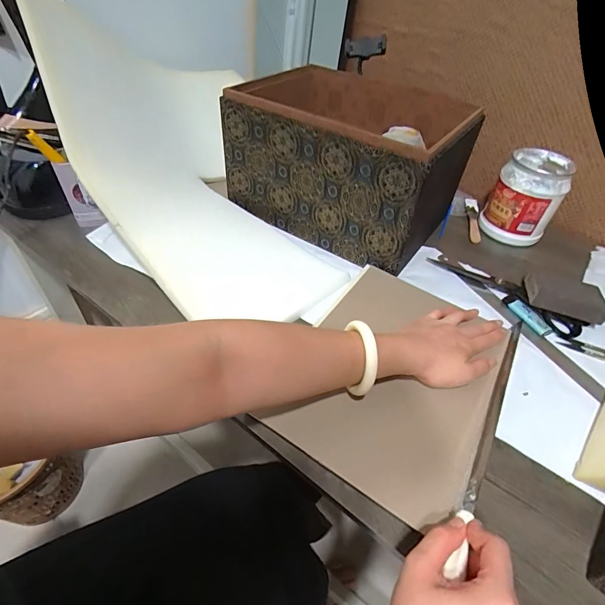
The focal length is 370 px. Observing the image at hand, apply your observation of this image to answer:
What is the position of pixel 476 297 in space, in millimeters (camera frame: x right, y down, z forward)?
(285, -8, 599)

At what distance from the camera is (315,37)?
0.98 m

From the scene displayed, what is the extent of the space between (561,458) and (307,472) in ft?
0.93

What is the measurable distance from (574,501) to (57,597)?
0.54m

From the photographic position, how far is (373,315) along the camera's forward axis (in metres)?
0.53

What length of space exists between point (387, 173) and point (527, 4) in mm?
465

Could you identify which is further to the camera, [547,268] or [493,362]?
[547,268]

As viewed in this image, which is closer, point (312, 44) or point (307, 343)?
point (307, 343)

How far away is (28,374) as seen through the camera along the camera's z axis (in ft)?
0.68

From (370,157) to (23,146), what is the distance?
568 millimetres

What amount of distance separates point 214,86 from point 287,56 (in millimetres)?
224

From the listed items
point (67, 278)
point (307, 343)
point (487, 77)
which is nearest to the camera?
point (307, 343)

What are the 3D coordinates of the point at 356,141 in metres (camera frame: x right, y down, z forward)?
(0.074, -0.221, 0.502)

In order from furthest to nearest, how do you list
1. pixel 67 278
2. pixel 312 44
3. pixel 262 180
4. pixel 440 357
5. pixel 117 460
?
pixel 117 460, pixel 312 44, pixel 262 180, pixel 67 278, pixel 440 357

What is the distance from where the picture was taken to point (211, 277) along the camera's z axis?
89.0 cm

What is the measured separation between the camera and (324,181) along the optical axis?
1.881ft

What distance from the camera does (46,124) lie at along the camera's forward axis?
0.60m

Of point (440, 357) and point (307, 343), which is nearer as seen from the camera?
point (307, 343)

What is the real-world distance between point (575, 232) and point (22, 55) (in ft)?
3.52

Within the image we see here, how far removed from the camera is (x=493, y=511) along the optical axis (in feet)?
1.18

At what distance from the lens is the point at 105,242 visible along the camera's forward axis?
24.02 inches

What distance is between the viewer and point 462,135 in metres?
0.54

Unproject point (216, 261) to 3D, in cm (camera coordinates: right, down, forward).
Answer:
(-20.4, -9.7, 86.9)
